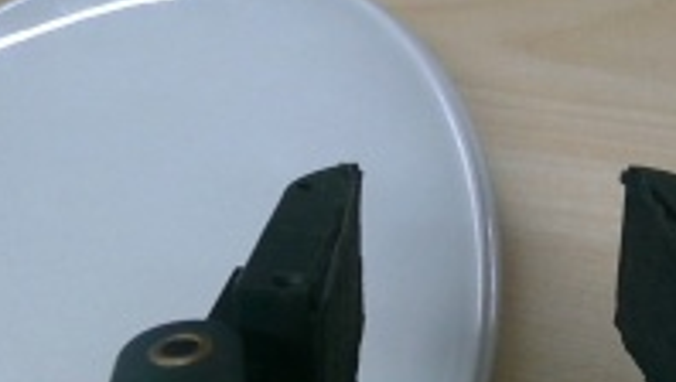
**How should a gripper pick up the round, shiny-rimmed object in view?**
Grip it gently by the rim and keep it level as it is lifted.

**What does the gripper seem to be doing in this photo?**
It seems to be positioned with its jaws open on either side of a plate's rim, perhaps to grasp it.

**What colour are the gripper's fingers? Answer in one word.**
Black

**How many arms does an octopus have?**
An octopus has eight arms.

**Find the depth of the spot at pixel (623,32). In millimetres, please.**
178 mm

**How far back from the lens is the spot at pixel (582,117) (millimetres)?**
171 mm

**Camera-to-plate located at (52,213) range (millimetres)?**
210 mm

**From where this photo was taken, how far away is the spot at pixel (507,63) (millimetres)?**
187 mm

